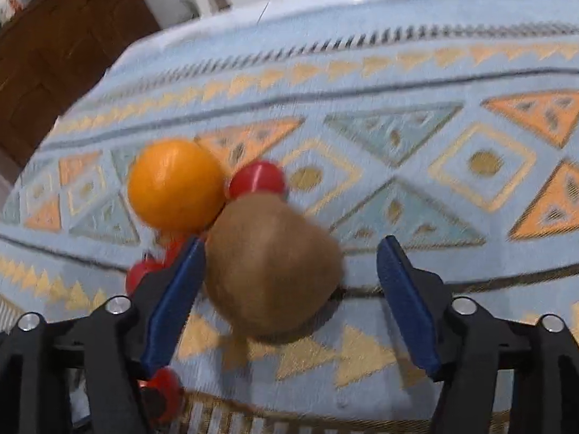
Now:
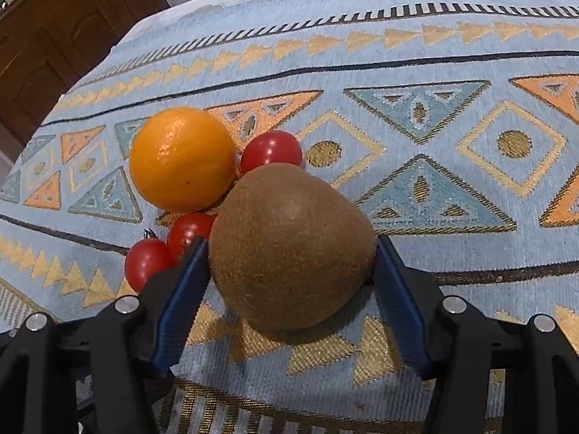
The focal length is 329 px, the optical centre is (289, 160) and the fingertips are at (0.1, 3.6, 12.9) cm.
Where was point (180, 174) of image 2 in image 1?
[174, 199]
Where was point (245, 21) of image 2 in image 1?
[233, 50]
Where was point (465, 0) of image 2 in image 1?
[443, 21]
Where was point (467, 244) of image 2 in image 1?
[437, 258]
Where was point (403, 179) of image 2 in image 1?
[378, 201]
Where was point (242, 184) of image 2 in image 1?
[229, 212]
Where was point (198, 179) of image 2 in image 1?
[190, 205]
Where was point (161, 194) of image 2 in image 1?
[158, 217]
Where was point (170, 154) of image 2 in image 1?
[165, 182]
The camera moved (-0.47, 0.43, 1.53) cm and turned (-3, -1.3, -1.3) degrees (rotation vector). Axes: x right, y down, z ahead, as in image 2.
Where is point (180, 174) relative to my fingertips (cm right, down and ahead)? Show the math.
Match in image 1: (174, 199)
Lens distortion: small
Without the rotation = (174, 199) rotated by (3, 1.3, 1.3) degrees = (182, 179)
Shift in y = 179 - 174 = 5 px, too small to triangulate
Depth: about 14.7 cm
Right of the camera: about -5.1 cm
Down from the camera: about 0.6 cm
From the fingertips = (right, down, depth) - fingertips = (-5.1, 0.6, 14.7) - (0.1, 3.6, 12.9) = (-5.2, -3.0, 1.8) cm
Between the fingers? no
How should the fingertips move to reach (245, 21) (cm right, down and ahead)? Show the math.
Match in image 1: (233, 50)
Lens distortion: small
Without the rotation = (233, 50) rotated by (3, 1.3, 1.3) degrees = (242, 30)
Shift in y = 30 - 21 = 9 px, too small to triangulate
Depth: about 30.7 cm
Right of the camera: about -4.4 cm
Down from the camera: about -13.9 cm
From the fingertips = (right, down, depth) - fingertips = (-4.4, -13.9, 30.7) - (0.1, 3.6, 12.9) = (-4.5, -17.5, 17.8) cm
Between the fingers? no
